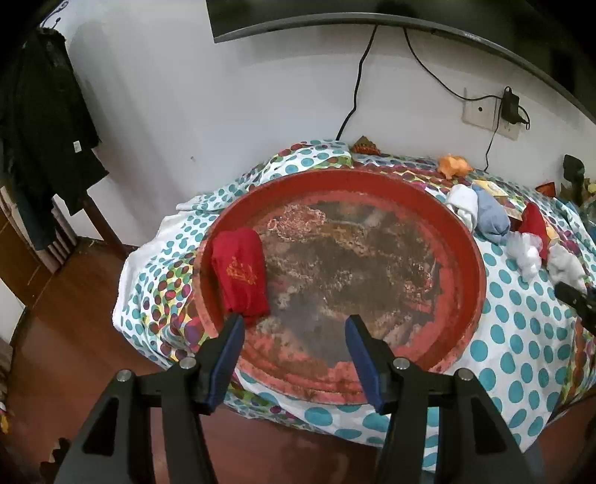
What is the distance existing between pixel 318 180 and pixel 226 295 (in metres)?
0.24

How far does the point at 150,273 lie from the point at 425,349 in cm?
51.1

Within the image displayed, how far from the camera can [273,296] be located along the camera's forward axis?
0.780 ft

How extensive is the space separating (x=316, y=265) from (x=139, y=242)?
127.6 centimetres

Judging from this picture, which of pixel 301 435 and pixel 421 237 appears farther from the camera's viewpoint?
pixel 301 435

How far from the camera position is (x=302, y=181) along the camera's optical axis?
0.35 metres

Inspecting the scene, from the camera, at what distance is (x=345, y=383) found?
16.7 cm

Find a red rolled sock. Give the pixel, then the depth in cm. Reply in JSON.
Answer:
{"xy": [240, 276], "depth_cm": 20.1}

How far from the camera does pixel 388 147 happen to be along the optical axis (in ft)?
1.48

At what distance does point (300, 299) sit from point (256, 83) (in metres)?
0.49

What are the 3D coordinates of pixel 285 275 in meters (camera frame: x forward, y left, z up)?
(0.255, 0.009, -0.021)

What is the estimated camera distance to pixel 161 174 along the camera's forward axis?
2.283 ft

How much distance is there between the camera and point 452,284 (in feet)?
0.70

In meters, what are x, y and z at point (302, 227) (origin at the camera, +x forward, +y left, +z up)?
(0.308, -0.011, 0.040)

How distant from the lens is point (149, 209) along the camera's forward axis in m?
0.87

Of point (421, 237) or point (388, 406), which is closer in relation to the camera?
point (388, 406)

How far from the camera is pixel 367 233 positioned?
28.6 cm

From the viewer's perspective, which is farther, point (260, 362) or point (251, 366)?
point (260, 362)

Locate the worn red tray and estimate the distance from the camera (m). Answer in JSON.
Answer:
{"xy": [354, 267], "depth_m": 0.252}
